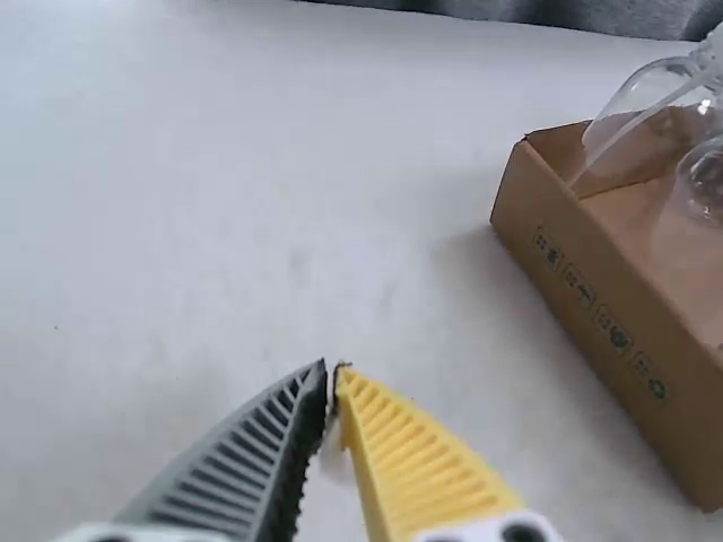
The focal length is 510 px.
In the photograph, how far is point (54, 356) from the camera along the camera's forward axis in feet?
0.67

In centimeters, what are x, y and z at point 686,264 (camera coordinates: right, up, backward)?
(15.4, 0.4, -24.4)

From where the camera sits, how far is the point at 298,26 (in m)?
0.37

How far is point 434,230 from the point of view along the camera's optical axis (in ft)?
0.83

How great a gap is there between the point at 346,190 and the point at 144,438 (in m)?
0.15

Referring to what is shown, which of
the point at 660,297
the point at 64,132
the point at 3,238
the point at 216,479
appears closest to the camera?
the point at 216,479

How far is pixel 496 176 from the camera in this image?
27.9cm

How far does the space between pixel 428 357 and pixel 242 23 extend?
0.948ft

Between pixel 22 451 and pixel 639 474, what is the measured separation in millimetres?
221

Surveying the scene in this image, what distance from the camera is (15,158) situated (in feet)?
0.89

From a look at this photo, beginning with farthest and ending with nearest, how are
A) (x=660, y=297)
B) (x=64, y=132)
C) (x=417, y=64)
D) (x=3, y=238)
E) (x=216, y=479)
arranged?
(x=417, y=64)
(x=64, y=132)
(x=3, y=238)
(x=660, y=297)
(x=216, y=479)

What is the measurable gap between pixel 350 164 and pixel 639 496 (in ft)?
0.66

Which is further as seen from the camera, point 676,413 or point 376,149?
point 376,149

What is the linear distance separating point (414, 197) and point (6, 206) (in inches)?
7.98

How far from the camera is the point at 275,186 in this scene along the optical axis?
0.873ft

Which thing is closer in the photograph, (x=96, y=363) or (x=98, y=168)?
(x=96, y=363)

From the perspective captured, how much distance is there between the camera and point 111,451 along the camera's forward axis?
18.1 cm

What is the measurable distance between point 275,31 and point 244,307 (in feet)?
0.77

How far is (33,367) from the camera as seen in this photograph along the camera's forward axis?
0.20m

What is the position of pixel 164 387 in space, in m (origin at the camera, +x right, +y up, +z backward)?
(-0.076, -0.044, -0.196)

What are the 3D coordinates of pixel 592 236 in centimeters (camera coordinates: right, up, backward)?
(8.8, 1.4, -19.6)

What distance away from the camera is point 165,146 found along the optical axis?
283 millimetres

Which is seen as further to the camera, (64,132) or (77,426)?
(64,132)
